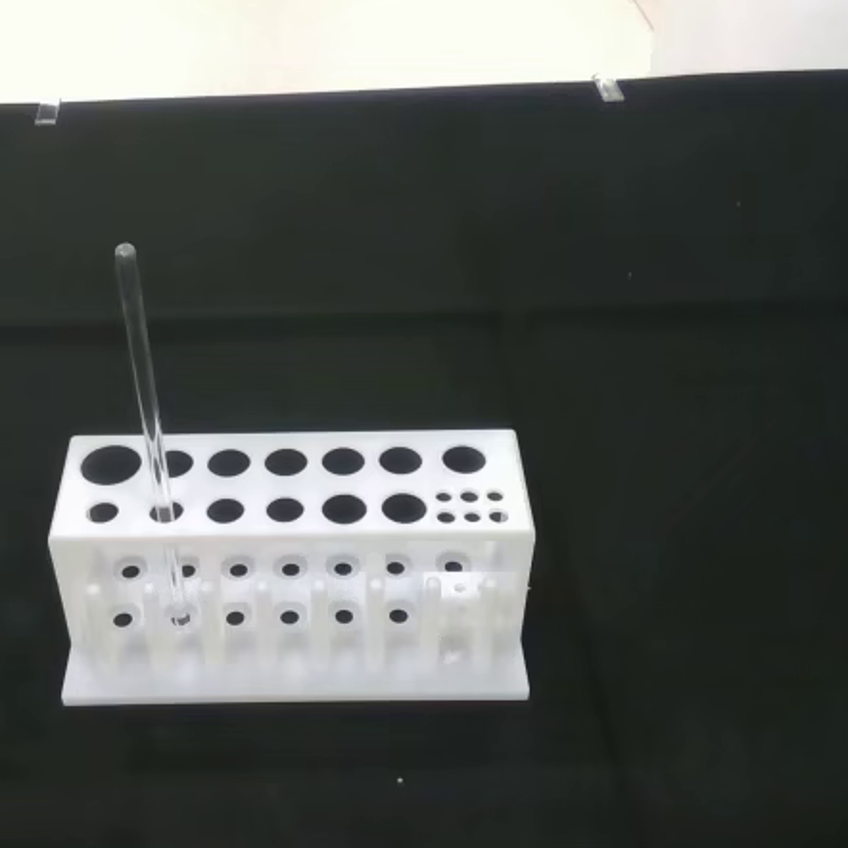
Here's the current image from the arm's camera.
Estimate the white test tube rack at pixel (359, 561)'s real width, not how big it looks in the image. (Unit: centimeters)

13.1 cm

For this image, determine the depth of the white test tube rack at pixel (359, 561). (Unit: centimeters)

55.9 cm

